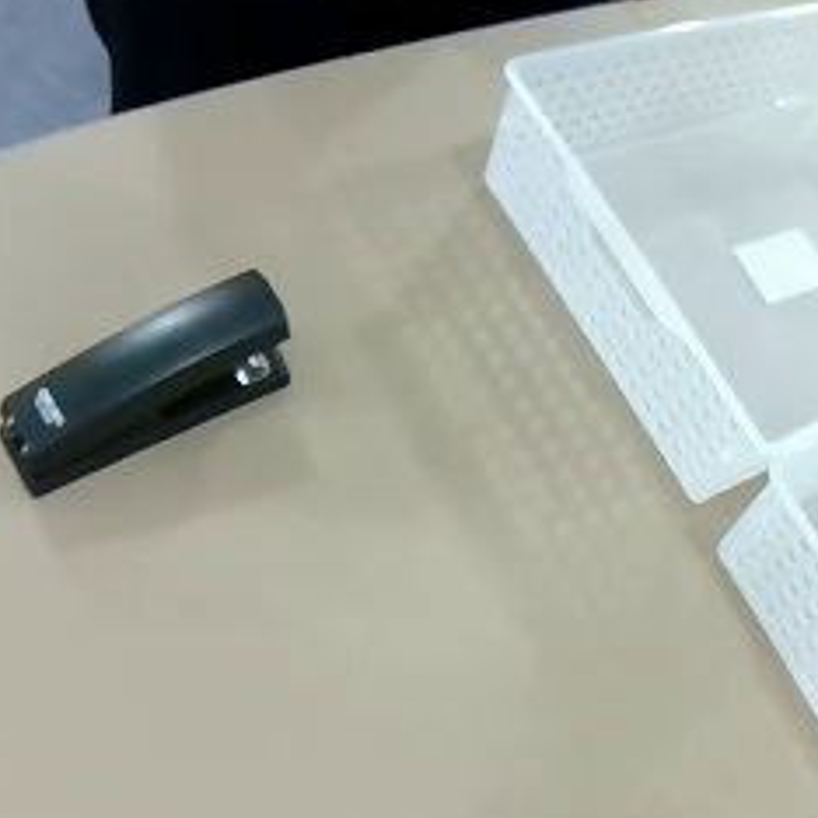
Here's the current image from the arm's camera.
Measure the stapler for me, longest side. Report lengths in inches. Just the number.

4.6

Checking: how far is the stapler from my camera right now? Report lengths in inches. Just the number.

18.1

